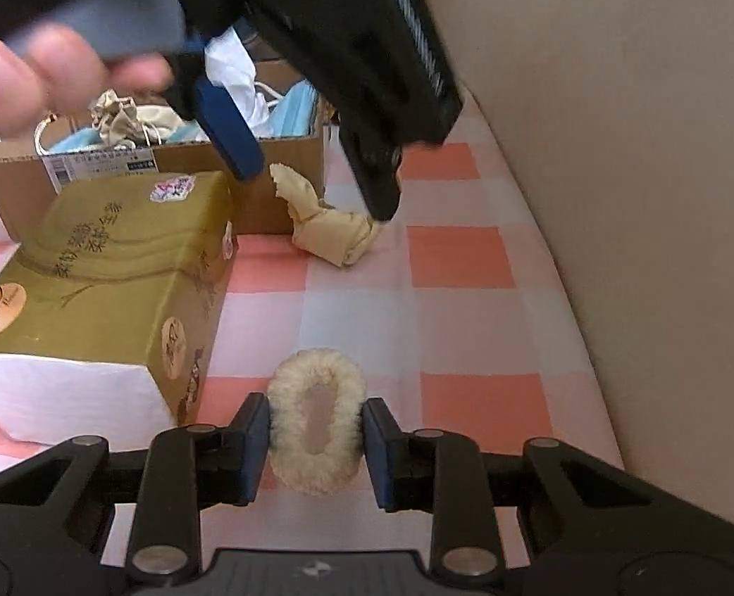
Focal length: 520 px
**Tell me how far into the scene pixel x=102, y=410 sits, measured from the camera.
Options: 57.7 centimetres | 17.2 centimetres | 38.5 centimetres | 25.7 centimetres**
17.2 centimetres

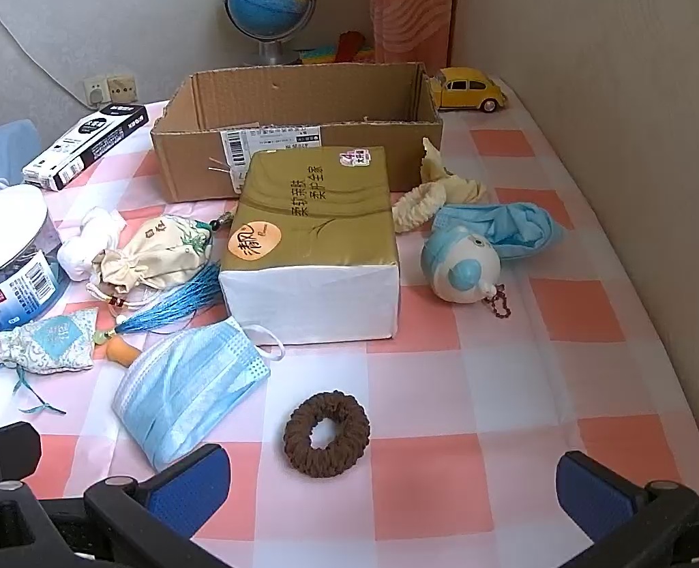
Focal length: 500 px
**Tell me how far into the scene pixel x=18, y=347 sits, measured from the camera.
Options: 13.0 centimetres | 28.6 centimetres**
28.6 centimetres

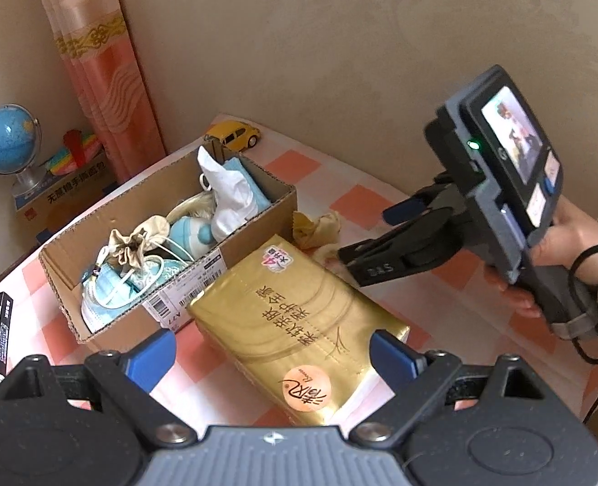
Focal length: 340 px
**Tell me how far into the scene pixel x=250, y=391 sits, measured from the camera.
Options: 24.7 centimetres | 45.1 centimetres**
24.7 centimetres

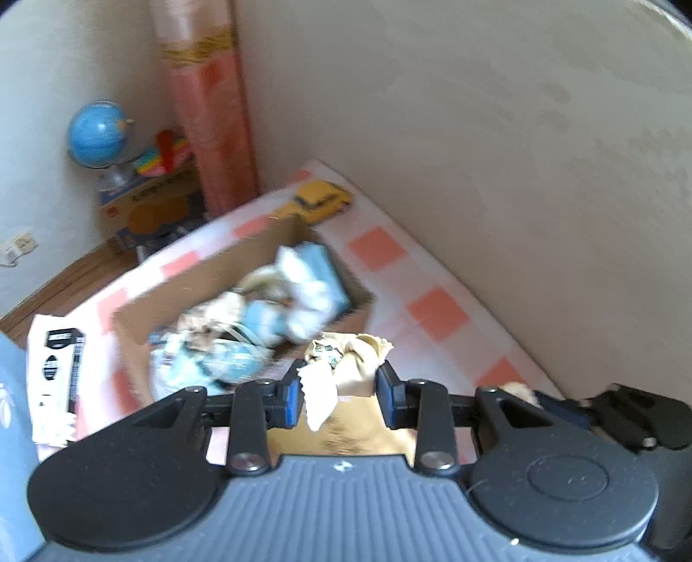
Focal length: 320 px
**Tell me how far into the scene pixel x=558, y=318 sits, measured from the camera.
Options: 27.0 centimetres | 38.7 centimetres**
27.0 centimetres

